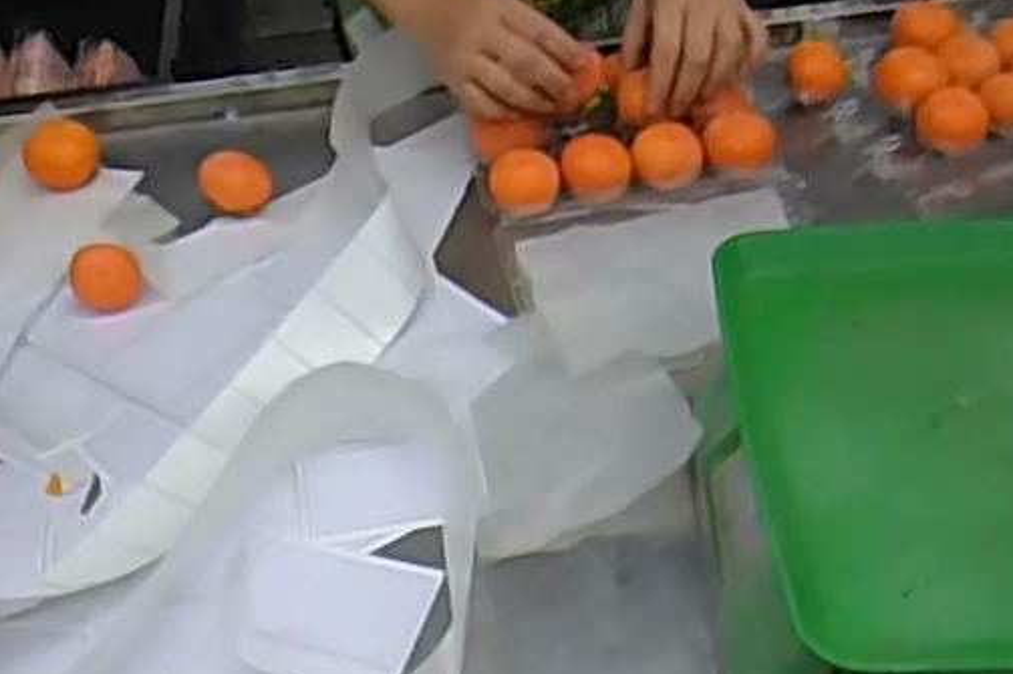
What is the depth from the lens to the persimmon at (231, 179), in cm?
96.5
